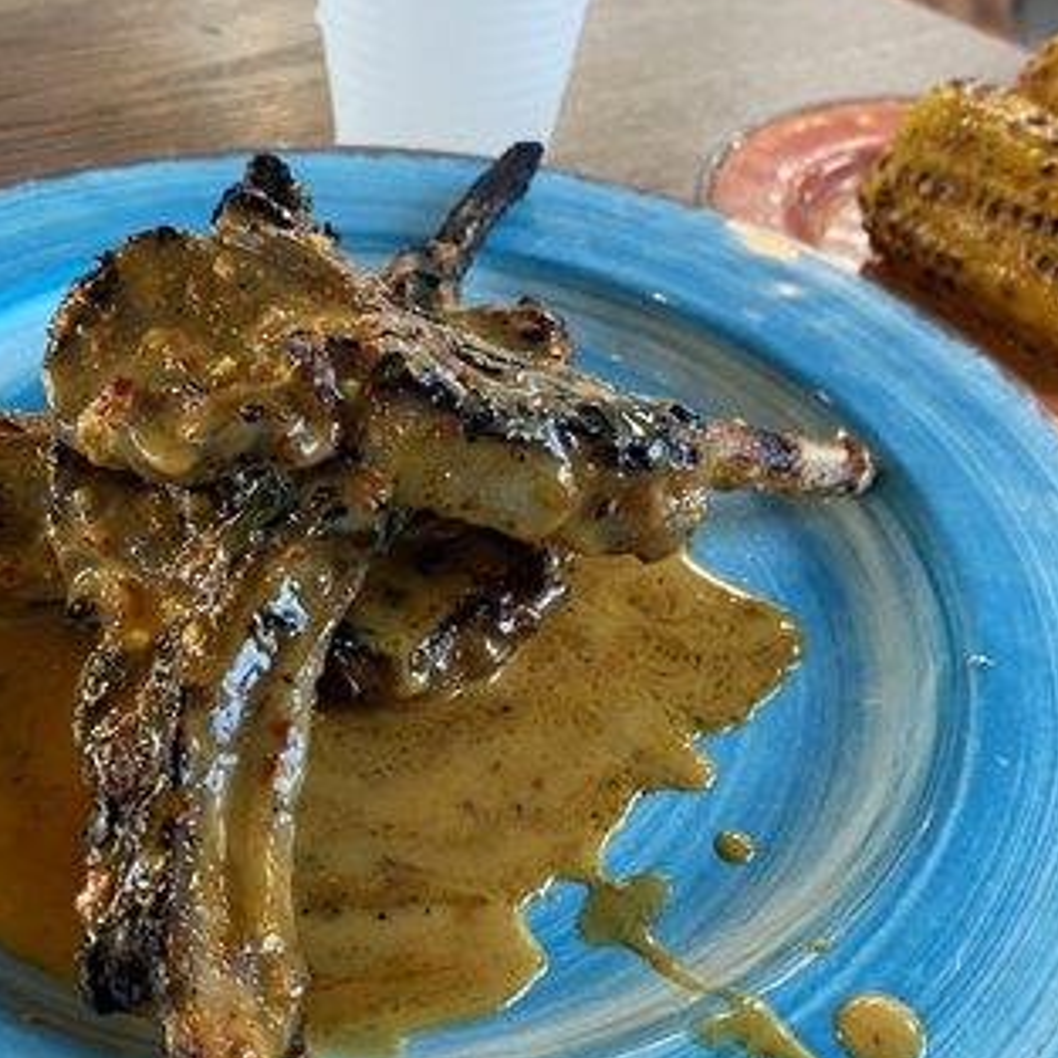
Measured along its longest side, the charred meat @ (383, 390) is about 13cm.
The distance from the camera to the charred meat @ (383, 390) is 38cm.
